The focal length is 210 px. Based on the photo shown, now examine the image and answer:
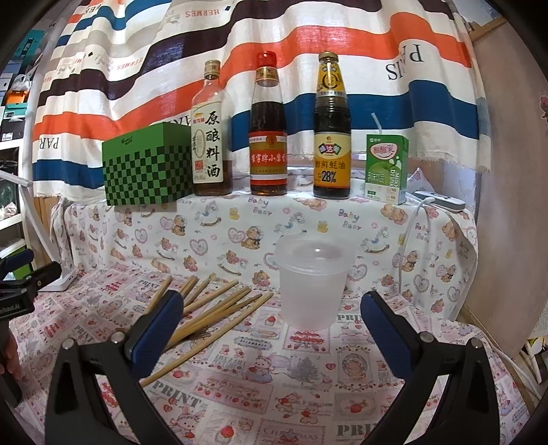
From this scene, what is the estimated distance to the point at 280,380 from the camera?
0.17 metres

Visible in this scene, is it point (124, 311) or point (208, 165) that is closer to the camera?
point (124, 311)

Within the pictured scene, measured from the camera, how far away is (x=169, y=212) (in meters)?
0.33

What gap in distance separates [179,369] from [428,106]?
438 millimetres

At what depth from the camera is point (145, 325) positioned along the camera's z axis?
0.07 metres

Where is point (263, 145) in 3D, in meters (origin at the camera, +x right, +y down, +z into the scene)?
(-0.014, -0.129, 0.297)

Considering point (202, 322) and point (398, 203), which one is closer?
point (202, 322)

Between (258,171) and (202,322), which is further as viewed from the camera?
(258,171)

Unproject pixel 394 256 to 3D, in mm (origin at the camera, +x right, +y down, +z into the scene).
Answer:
(190, 40, 288)

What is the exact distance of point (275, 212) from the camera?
0.985 feet

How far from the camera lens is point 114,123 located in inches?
13.18

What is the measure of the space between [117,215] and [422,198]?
0.58 metres

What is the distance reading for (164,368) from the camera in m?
0.16

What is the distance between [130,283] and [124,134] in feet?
0.90

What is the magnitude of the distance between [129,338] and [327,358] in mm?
200

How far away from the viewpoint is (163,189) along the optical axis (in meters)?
0.29

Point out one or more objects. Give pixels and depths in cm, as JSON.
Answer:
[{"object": "small green drink carton", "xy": [385, 168], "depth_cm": 27.5}, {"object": "translucent plastic cup", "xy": [312, 284], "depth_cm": 20.8}]

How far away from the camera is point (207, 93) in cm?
28.7
